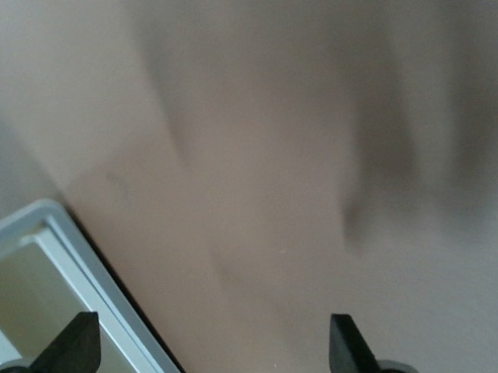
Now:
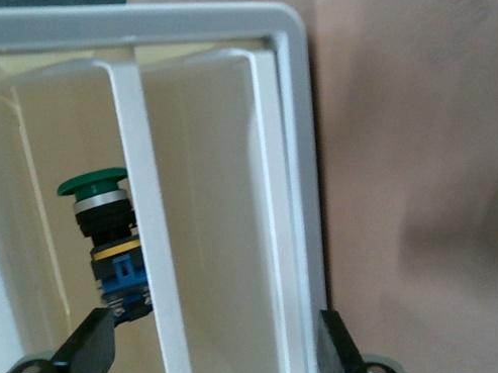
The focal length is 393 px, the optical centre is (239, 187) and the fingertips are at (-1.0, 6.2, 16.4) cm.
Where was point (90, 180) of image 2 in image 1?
out of view
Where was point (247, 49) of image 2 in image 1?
[32, 232]
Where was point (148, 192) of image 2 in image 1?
[5, 351]
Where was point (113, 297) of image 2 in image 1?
out of view
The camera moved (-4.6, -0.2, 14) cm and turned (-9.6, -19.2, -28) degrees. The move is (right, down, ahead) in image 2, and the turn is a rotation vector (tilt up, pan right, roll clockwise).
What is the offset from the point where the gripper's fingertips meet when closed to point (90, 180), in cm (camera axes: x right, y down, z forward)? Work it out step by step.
Match in image 1: out of view, so can't triangulate
Depth by eye: about 19.1 cm
Right of the camera = (x - centre x) * depth / focal length = (90 - 239) * 19.1 / 393 = -7.2 cm
Down from the camera = (y - centre y) * depth / focal length = (180 - 187) * 19.1 / 393 = -0.3 cm
Offset = (right, down, depth) - fingertips = (-7.2, -0.3, 19.1) - (-1.0, 6.2, 16.4) = (-6.2, -6.5, 2.7) cm
Between the fingers? no
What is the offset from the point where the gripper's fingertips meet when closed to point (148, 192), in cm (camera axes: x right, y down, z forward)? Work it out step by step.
Match in image 1: (5, 351)
Lens distortion: small, but the point shifts too little to triangulate reliably
Depth by eye: about 17.3 cm
Right of the camera = (x - centre x) * depth / focal length = (148 - 239) * 17.3 / 393 = -4.0 cm
Down from the camera = (y - centre y) * depth / focal length = (192 - 187) * 17.3 / 393 = 0.2 cm
Offset = (right, down, depth) - fingertips = (-4.0, 0.2, 17.3) - (-1.0, 6.2, 16.4) = (-3.0, -6.0, 0.9) cm
Between the fingers? no
